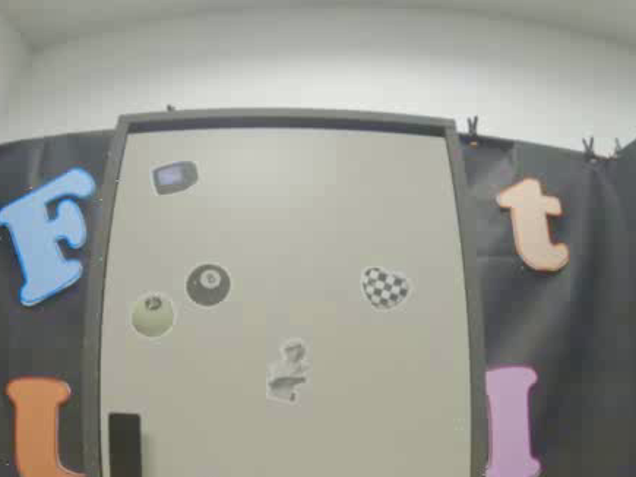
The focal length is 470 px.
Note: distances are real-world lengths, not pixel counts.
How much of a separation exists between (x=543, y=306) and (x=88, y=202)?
4.128 feet

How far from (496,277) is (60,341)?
1.136 m

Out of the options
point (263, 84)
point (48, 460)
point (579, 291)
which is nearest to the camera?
point (48, 460)

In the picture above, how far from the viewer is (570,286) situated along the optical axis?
1156 millimetres

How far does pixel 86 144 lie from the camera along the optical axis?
1228 millimetres

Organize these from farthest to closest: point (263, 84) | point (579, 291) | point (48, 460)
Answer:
point (263, 84), point (579, 291), point (48, 460)

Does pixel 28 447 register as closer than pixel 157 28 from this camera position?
Yes

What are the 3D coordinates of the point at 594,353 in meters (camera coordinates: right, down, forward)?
(0.742, 0.304, 1.064)

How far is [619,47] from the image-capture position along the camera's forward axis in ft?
6.075

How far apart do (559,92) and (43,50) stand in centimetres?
210.1

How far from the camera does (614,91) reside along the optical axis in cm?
169.8

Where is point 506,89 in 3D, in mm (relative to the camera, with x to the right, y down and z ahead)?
(698, -685, 1609)

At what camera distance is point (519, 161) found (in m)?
1.349

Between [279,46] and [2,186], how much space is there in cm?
109.3

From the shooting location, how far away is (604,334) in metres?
1.060

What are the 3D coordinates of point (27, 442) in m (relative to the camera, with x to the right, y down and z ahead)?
(-0.705, 0.514, 0.863)

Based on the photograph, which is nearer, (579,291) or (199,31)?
(579,291)

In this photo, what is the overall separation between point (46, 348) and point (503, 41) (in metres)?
2.086

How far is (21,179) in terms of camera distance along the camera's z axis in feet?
3.851

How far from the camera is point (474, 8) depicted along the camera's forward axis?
1808 millimetres

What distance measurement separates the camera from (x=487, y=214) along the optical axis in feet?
4.177

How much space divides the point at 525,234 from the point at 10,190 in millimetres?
1463

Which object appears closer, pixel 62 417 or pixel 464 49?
pixel 62 417
